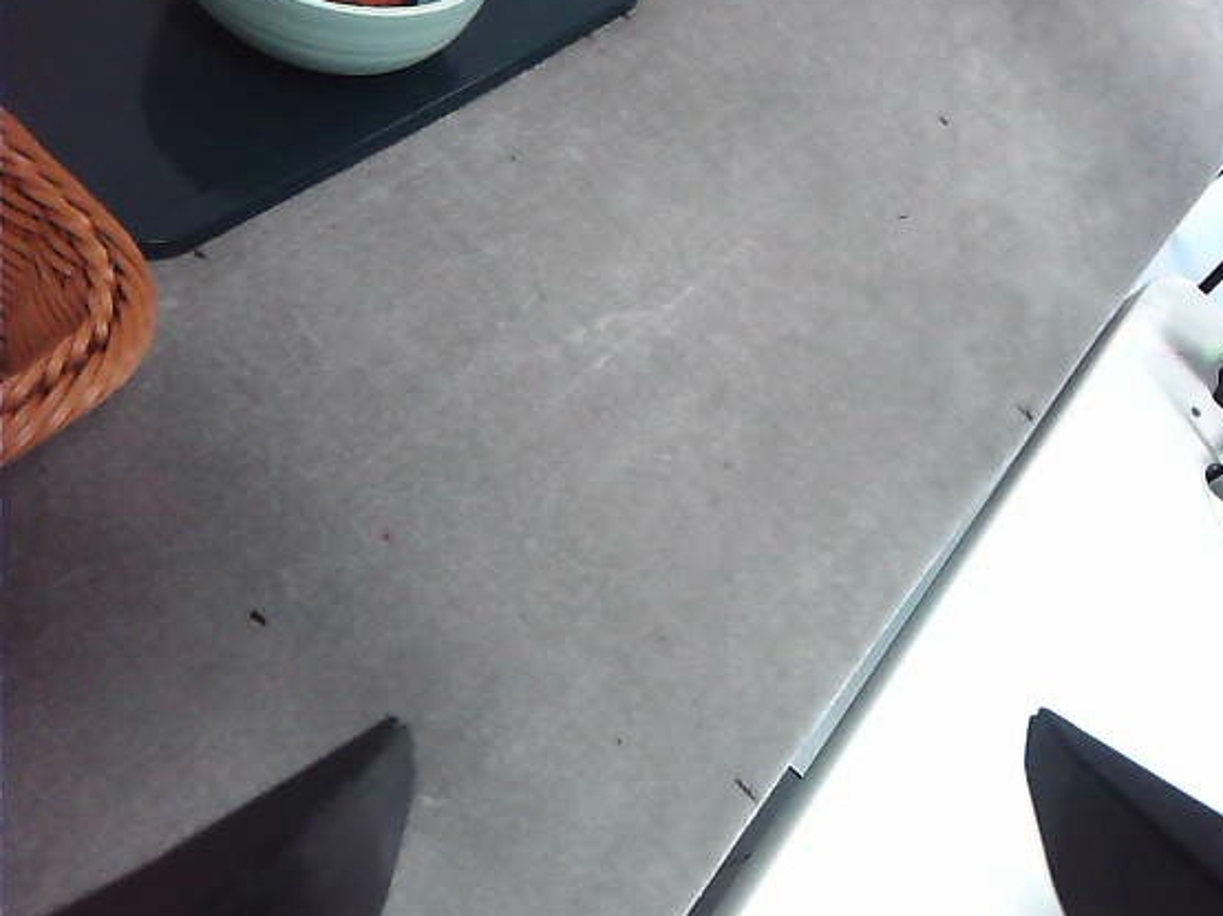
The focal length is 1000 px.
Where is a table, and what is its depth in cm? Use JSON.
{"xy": [665, 411], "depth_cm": 37.1}
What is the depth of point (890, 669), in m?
0.372
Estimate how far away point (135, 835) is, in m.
0.259
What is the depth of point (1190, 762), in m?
0.410
